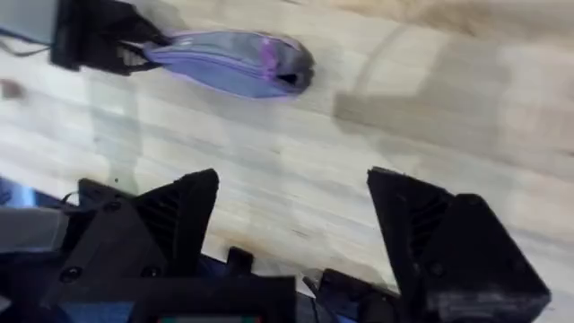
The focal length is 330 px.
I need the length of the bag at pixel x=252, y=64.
20.2 centimeters.
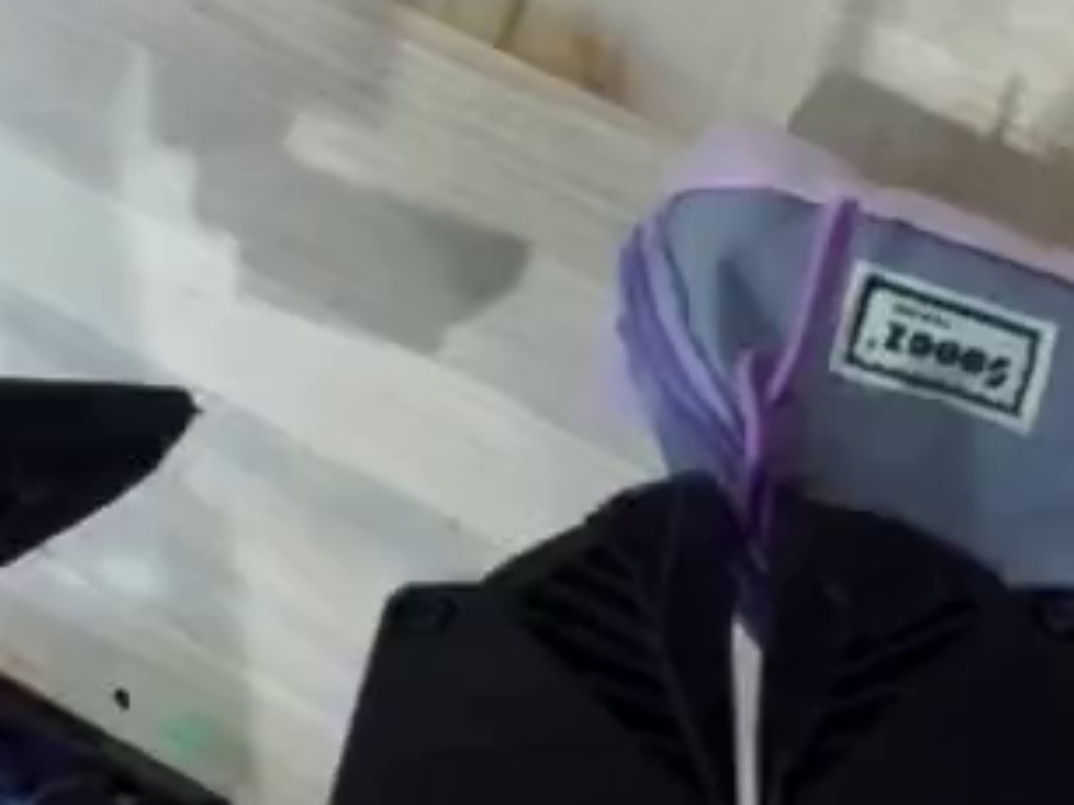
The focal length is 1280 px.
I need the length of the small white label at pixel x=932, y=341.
3.6 centimeters.
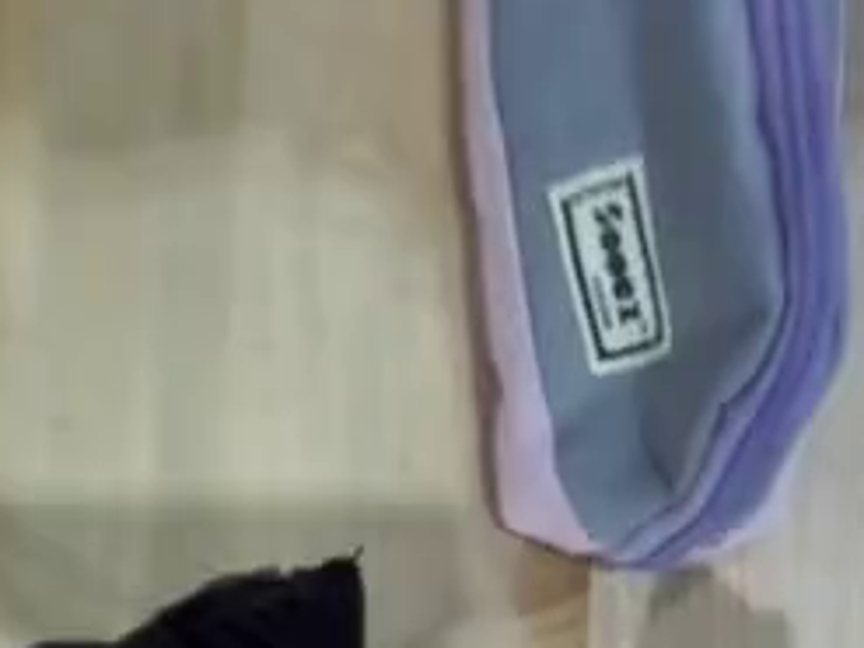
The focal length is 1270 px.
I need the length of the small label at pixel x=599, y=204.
3.9 centimeters.
